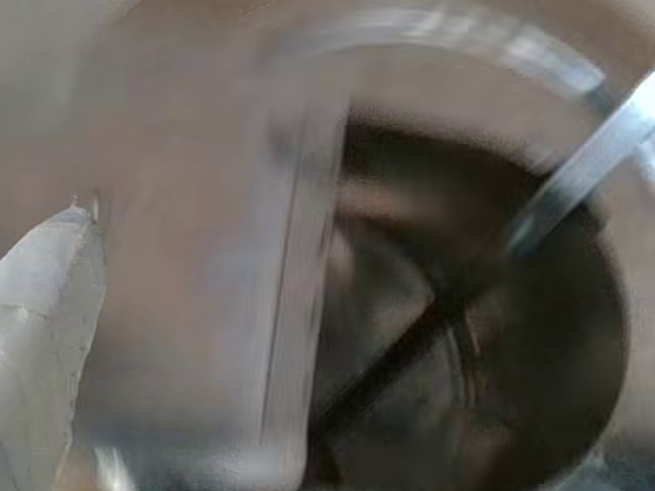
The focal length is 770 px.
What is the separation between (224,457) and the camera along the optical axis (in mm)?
234

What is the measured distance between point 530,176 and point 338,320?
0.325 feet

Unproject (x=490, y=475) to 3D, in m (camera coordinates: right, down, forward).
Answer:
(0.056, 0.080, 0.263)

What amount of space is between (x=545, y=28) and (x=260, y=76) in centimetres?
12.6

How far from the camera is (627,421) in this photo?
28.2 cm

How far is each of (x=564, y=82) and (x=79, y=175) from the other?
0.201 metres

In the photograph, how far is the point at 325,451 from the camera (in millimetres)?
250

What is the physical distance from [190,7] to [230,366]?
135mm

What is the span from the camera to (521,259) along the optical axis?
0.951 ft

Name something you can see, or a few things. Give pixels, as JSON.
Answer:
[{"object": "lid", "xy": [200, 315]}]

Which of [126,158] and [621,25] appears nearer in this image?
[126,158]

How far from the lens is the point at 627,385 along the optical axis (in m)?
0.287

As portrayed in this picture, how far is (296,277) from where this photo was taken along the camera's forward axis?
26.0 cm

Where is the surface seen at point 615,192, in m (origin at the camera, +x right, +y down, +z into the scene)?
(0.115, -0.021, 0.308)

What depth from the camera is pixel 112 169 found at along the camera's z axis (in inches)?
8.76

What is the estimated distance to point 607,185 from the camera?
0.308 meters
